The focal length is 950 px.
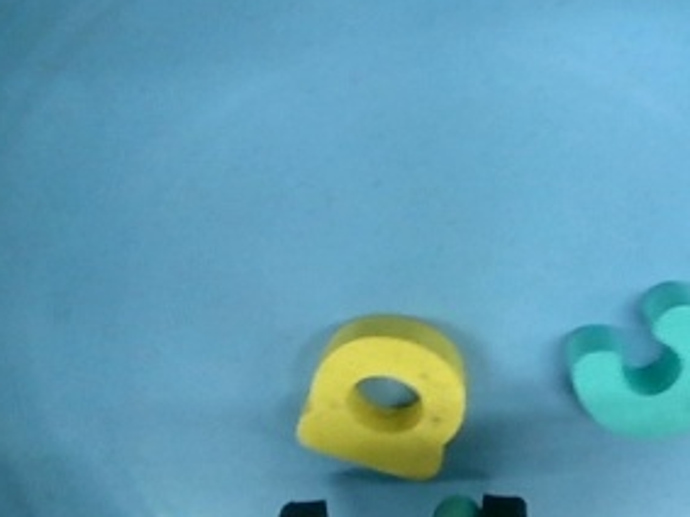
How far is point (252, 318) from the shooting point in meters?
0.157

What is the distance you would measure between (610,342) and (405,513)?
0.049 meters

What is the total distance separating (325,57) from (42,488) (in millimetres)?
91

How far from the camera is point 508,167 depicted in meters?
0.141

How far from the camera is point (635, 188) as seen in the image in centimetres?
14.0

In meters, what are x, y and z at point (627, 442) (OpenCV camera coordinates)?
(0.048, 0.031, 0.159)

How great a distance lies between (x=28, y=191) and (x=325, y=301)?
48mm

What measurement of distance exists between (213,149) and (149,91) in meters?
0.012

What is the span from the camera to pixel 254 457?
168 millimetres

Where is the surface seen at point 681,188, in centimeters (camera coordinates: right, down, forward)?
(5.1, -1.1, 13.9)

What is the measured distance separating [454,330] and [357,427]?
0.022m

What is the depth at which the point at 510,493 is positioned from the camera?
166 mm

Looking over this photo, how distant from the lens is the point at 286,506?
0.527ft

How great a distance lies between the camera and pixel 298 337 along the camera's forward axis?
15.7cm

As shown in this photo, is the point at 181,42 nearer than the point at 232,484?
Yes

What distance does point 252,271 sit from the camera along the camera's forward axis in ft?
0.501

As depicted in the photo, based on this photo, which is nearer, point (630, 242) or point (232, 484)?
point (630, 242)

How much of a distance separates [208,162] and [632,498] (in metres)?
0.093

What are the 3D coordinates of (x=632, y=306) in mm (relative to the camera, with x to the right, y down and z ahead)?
(46, 8, 148)

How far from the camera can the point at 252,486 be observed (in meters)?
0.170

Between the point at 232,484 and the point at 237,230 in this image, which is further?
the point at 232,484
